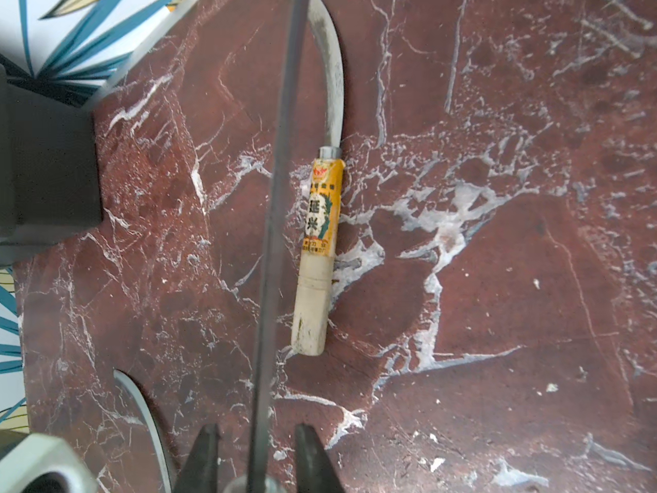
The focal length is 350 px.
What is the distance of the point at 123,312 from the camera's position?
0.37 metres

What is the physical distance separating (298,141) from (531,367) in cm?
19.9

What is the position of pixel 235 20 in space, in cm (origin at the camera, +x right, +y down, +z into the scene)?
(-8.4, -18.9, 30.0)

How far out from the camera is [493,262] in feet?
0.73

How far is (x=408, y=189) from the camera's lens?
24.3 centimetres

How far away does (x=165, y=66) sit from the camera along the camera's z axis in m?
0.34

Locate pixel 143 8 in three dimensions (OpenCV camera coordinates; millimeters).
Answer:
(-201, -243, 345)

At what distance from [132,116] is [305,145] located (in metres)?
0.23

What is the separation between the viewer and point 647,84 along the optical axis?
0.20 metres

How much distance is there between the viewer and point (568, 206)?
0.21m

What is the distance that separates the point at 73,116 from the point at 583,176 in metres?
0.47

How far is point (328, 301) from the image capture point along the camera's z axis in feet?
0.83

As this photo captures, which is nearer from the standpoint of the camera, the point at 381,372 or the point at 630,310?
the point at 630,310

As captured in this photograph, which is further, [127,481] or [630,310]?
[127,481]

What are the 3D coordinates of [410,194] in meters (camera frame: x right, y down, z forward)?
(0.050, -0.031, 0.242)

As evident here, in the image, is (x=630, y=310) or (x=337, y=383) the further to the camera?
(x=337, y=383)

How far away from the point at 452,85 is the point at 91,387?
0.48 meters

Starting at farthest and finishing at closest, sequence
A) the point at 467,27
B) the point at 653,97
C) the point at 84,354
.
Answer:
1. the point at 84,354
2. the point at 467,27
3. the point at 653,97

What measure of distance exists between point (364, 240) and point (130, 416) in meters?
0.33

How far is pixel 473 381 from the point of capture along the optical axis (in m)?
0.23

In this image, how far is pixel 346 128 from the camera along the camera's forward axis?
0.850ft

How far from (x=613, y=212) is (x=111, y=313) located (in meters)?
0.44

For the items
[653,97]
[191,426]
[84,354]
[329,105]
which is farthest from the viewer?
[84,354]
